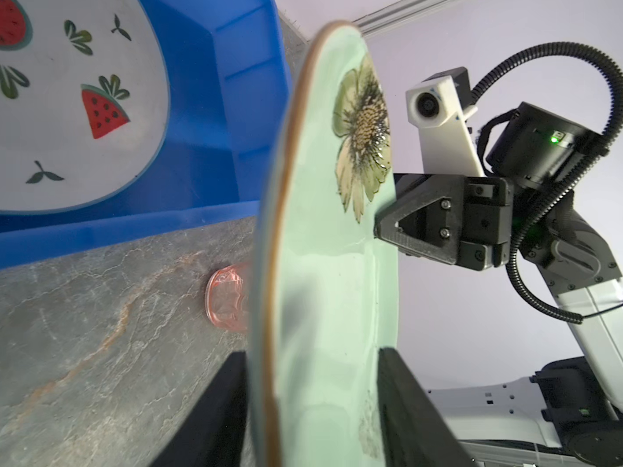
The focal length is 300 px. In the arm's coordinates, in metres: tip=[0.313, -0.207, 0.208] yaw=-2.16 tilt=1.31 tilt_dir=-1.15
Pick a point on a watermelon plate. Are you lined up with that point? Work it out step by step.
Watermelon plate: at (16, 75)
Where the gripper would land if it went straight down: (293, 370)
Error right in the image ≈ -0.063 m
Error up in the image ≈ 0.139 m
Image right, in the arm's axes = (cos(yaw), sin(yaw)) = (cos(-2.16), sin(-2.16)) = (-0.556, -0.831)
Image up, in the arm's axes = (-sin(yaw), cos(yaw)) = (0.831, -0.556)
Move = error right * image right + error up * image up = -0.063 * (-0.556, -0.831) + 0.139 * (0.831, -0.556) = (0.151, -0.025) m
Goal = tip + move = (0.313, -0.207) + (0.151, -0.025) = (0.464, -0.232) m
Distance to move = sqrt(0.151^2 + (-0.025)^2) = 0.153 m
Lined up (within 0.02 m)? 0.153 >= 0.02, so no
